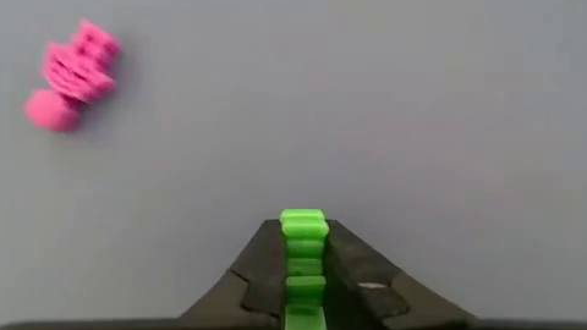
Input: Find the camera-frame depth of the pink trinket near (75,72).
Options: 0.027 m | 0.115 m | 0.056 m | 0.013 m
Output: 0.115 m
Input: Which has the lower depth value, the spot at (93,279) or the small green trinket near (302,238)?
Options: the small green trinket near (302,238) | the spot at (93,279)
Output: the small green trinket near (302,238)
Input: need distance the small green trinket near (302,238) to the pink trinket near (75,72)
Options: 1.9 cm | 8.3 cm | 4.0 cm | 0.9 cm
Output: 8.3 cm
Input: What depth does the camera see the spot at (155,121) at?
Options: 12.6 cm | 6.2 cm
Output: 12.6 cm
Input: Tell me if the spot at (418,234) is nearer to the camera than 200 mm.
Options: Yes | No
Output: Yes
